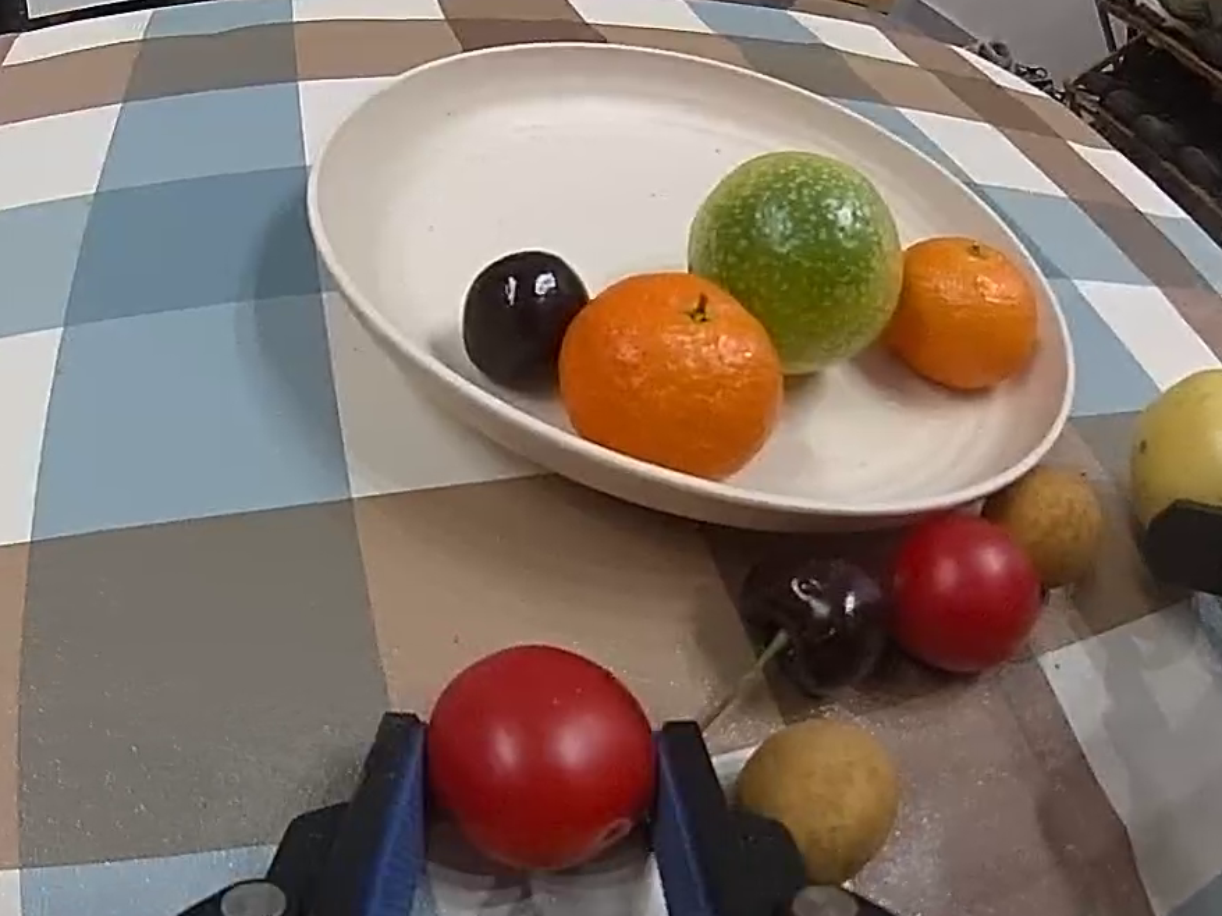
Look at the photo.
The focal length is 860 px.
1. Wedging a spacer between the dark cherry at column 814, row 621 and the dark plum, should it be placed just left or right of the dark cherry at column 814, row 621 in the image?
Left
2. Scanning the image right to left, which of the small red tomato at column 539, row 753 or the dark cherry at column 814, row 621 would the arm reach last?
The small red tomato
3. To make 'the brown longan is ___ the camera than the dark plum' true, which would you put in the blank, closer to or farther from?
Closer to
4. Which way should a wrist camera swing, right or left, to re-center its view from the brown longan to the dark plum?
Left
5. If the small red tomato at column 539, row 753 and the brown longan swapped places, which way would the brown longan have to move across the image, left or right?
Left
